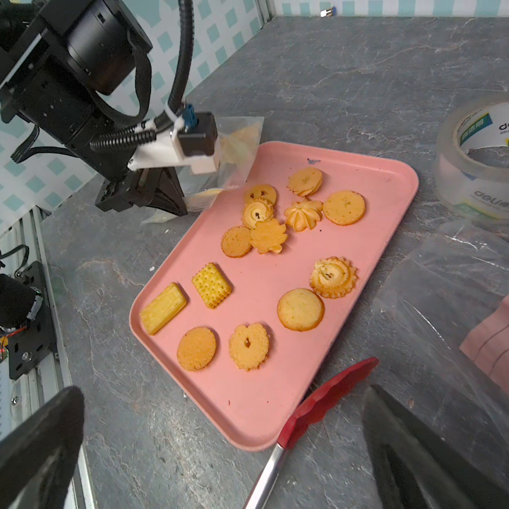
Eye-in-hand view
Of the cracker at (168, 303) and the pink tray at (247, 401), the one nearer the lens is the pink tray.
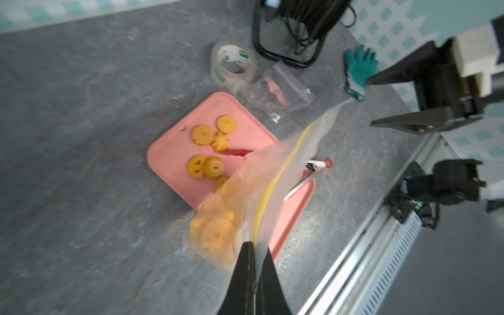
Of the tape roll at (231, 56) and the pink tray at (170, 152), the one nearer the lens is the pink tray.
